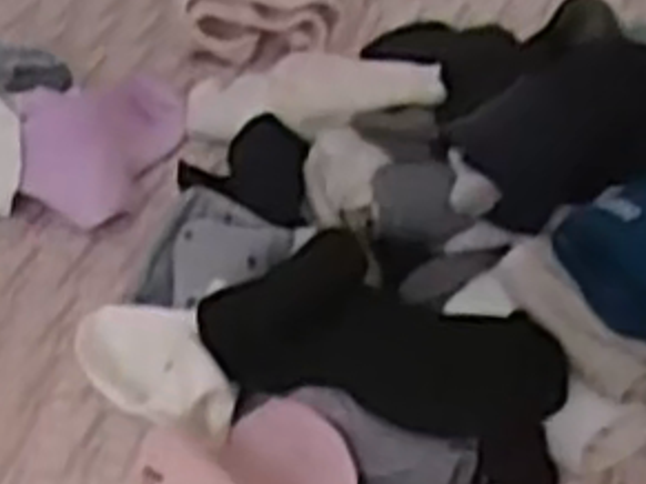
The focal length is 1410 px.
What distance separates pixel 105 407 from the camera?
0.668 meters

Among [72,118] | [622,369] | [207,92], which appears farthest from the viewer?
[207,92]

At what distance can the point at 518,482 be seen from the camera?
0.649 metres

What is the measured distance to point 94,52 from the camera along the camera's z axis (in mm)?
910

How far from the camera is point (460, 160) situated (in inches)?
26.90

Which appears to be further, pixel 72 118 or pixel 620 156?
pixel 72 118

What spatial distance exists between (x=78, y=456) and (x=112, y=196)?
0.582ft

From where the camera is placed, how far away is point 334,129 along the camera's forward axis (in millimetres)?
780

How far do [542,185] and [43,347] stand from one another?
25.6 centimetres

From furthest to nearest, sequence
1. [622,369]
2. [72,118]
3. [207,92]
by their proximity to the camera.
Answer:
[207,92] > [72,118] > [622,369]

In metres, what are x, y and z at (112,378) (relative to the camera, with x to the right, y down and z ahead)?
(-0.100, 0.065, 0.668)

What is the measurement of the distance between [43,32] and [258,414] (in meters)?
0.383

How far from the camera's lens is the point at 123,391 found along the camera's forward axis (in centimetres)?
66.0

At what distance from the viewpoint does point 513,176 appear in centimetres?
68.9

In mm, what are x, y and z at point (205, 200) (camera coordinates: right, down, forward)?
(-61, -22, 740)

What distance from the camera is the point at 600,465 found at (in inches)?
26.07

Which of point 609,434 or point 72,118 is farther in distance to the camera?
point 72,118

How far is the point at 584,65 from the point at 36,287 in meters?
0.297

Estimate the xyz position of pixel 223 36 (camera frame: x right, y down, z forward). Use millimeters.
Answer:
(-64, -132, 912)

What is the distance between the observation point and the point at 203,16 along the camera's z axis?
2.929 ft

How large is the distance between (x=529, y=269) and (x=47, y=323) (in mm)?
243
